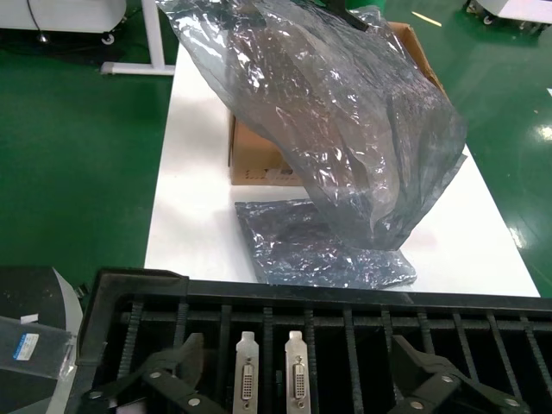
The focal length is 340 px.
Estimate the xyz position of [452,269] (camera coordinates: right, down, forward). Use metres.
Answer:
(0.271, 0.094, 0.522)

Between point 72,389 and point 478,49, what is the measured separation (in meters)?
3.024

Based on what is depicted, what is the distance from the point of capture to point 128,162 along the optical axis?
1.387 metres

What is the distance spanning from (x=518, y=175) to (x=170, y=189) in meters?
1.917

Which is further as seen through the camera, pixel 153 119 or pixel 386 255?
pixel 153 119

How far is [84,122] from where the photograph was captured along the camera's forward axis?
4.800 feet

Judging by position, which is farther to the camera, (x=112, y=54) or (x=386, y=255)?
(x=112, y=54)

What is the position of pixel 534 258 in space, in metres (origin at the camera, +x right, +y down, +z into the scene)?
(1.146, 0.219, 1.492)

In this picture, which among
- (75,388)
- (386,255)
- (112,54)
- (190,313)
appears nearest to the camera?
(75,388)

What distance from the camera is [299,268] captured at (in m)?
0.461

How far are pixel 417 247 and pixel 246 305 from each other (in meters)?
0.333

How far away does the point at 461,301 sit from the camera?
334 mm

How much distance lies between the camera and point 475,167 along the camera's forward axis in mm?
656

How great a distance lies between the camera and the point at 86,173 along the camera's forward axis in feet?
4.356

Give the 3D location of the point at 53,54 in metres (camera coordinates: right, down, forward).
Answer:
(-1.114, -0.766, 1.655)

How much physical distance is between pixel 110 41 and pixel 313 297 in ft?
6.422

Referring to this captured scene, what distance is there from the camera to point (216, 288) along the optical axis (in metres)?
0.312

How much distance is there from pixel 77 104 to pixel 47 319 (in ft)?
3.555

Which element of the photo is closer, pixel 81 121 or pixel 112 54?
pixel 81 121

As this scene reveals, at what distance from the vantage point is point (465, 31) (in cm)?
256.3

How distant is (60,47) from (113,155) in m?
0.780

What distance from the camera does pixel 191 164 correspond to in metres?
0.556

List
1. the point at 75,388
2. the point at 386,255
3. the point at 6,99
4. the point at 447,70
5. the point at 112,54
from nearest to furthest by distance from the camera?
1. the point at 75,388
2. the point at 386,255
3. the point at 6,99
4. the point at 112,54
5. the point at 447,70
